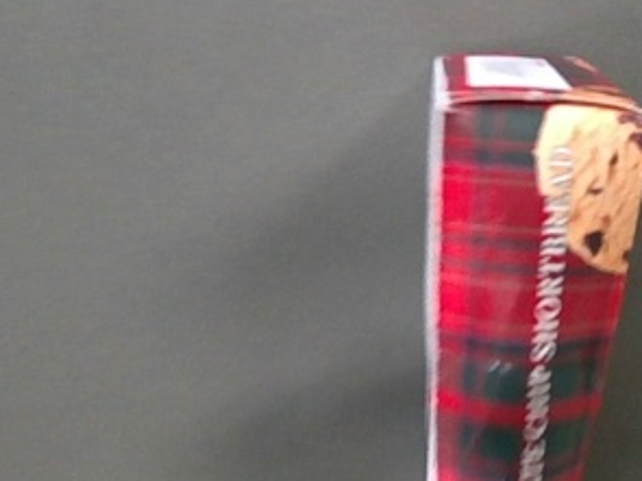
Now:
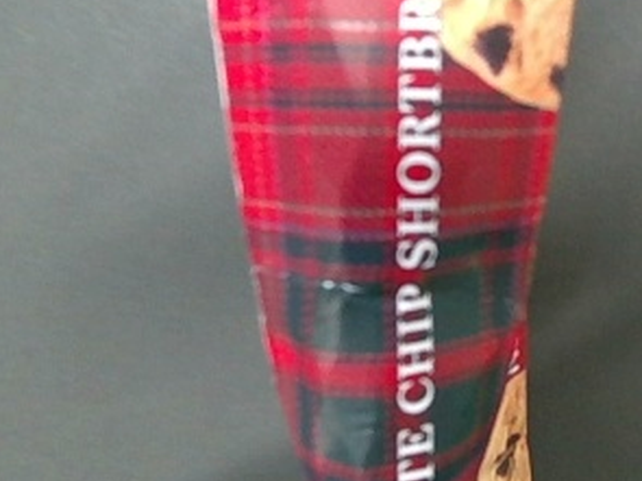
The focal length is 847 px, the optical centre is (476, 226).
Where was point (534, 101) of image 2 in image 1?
[613, 269]
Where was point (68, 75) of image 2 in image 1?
[246, 168]
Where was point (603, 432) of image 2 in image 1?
[618, 451]
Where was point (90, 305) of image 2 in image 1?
[244, 335]
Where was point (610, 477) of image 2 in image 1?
out of view
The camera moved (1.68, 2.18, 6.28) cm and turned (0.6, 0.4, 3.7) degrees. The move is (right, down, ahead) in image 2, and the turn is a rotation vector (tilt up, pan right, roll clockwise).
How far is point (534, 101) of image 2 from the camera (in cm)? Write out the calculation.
Match in image 1: (613, 269)
Lens distortion: small
Corrected for the turn = (613, 269) rotated by (-0.6, -0.4, -3.7) degrees = (610, 269)
Parallax in y = 269 − 101 = 168 px
Pixels from centre = 269 − 226 = 43 px
Depth = (focal length × move down − pixels from centre × move ahead) / parallax = (847 × 2.18 − 43 × 6.28) / 168 = (1846.46 − 270.04) / 168 = 1576.42 / 168 = 9.4 cm
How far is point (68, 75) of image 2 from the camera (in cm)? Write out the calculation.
Match in image 1: (246, 168)
Lens distortion: small
Corrected for the turn = (246, 168) rotated by (-0.6, -0.4, -3.7) degrees = (237, 192)
Parallax in x = 237 − 68 = 169 px
Pixels from centre = 237 − 476 = -239 px
Depth = (focal length × move right − pixels from centre × move ahead) / parallax = (847 × 1.68 − (-239) × 6.28) / 169 = (1422.96 − (-1500.92)) / 169 = 2923.88 / 169 = 17.3 cm
